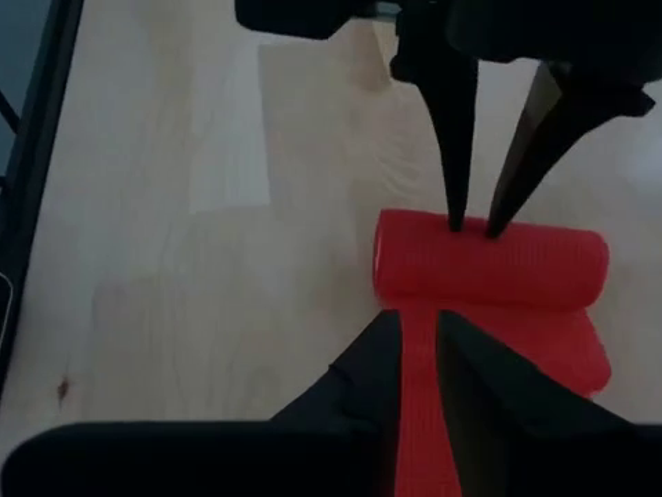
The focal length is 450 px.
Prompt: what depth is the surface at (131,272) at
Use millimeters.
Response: 230

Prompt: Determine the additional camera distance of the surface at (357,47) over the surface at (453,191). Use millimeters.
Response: 140

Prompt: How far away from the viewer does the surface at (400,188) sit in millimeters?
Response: 256

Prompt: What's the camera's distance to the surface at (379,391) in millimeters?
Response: 65

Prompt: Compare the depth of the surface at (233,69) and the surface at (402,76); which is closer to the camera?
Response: surface at (402,76)

